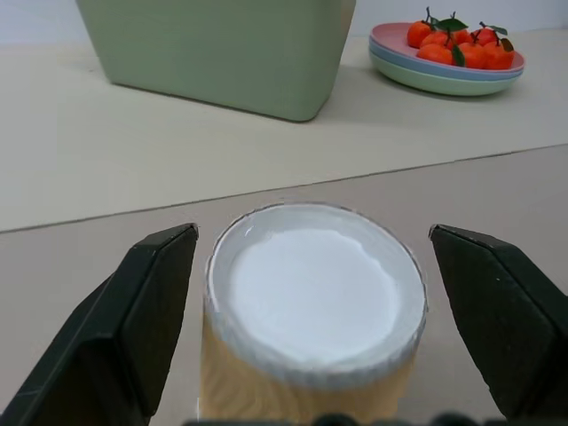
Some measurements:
- Estimate the camera's range to point (329, 254).
- 3.7 inches
- Depth estimate for point (476, 43), please.
- 17.0 inches
- Camera-to-point (249, 114) range?
- 13.9 inches
- What is the distance between the camera and point (444, 37)?
- 16.8 inches
